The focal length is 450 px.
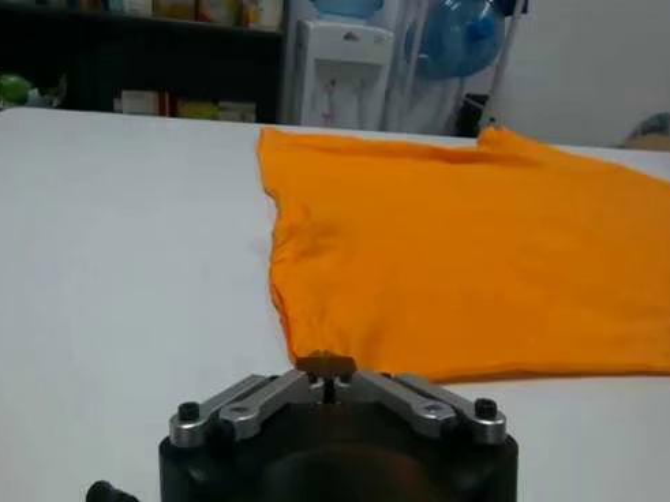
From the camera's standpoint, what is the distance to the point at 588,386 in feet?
0.851

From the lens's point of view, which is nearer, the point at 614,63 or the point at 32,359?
the point at 32,359

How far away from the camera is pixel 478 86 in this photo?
1.978 meters

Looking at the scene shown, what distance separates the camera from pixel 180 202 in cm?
39.0

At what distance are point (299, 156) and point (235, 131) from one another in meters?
0.120

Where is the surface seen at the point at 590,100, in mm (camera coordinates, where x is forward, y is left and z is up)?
(2129, -1144, 678)

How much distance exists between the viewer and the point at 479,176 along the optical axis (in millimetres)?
557

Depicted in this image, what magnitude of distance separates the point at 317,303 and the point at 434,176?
30.0 centimetres

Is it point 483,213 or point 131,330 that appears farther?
point 483,213

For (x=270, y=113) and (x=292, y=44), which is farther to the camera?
(x=270, y=113)

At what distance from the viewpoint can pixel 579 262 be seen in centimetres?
38.9

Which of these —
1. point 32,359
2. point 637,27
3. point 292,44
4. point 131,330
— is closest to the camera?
point 32,359

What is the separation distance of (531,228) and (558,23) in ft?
6.232

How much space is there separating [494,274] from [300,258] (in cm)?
14.7

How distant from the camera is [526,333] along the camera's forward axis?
290 mm

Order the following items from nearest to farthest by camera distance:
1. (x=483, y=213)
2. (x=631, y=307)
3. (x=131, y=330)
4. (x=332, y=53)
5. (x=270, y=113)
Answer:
(x=131, y=330), (x=631, y=307), (x=483, y=213), (x=332, y=53), (x=270, y=113)

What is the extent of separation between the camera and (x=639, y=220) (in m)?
0.492

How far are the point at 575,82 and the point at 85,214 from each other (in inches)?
88.61

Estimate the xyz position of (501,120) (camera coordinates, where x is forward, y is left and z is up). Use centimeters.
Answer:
(210.0, -74.4, 58.5)

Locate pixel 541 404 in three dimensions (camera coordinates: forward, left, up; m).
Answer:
(0.242, -0.107, -0.080)

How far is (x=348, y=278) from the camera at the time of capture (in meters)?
0.315

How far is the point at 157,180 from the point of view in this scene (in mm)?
425

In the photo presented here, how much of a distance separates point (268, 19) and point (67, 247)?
141.7 centimetres
